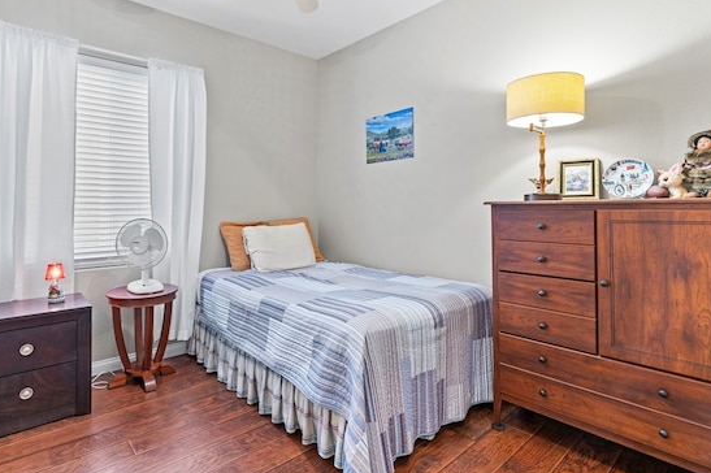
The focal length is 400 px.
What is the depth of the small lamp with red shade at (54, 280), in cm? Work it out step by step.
Endpoints: (54, 262), (54, 303)
Real size ≈ 24.0 cm
Size in pixels = 303 − 262 = 41 px
Depth = focal length × real size / size in pixels = 400 × 24.0 / 41 = 234.1 cm
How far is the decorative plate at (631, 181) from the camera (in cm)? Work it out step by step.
Endpoints: (602, 178), (655, 178)
Real size ≈ 26.1 cm
Size in pixels = 655 − 602 = 53 px
Depth = focal length × real size / size in pixels = 400 × 26.1 / 53 = 197.0 cm
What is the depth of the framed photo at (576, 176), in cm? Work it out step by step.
Endpoints: (558, 178), (600, 178)
Real size ≈ 23.0 cm
Size in pixels = 600 − 558 = 42 px
Depth = focal length × real size / size in pixels = 400 × 23.0 / 42 = 219.0 cm
